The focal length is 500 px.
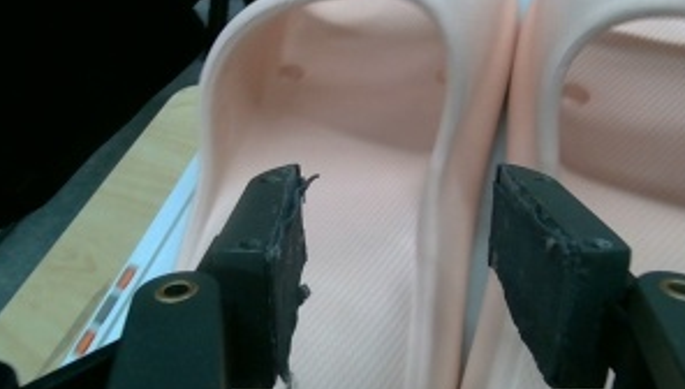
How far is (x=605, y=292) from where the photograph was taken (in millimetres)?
72

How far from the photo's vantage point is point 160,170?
45.5cm

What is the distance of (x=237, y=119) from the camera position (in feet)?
0.729

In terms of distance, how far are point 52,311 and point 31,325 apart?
18mm

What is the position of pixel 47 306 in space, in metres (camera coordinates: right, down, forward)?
(-0.234, 0.089, 0.408)

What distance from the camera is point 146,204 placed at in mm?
438

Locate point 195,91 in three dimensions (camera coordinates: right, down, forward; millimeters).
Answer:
(-145, -102, 499)

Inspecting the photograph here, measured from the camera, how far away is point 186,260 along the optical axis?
210 mm

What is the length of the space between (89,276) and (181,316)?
15.65 inches

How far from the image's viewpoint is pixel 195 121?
47.6 cm

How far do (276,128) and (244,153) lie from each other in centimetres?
1.9

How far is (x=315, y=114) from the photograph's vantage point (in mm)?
234

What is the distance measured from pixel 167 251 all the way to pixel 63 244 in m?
0.102

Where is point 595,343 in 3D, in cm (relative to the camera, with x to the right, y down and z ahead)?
(3.8, 2.2, 7.5)

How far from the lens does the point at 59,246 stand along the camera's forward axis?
43.6 cm

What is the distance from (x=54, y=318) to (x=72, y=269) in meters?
0.040

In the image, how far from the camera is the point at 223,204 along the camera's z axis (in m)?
0.219
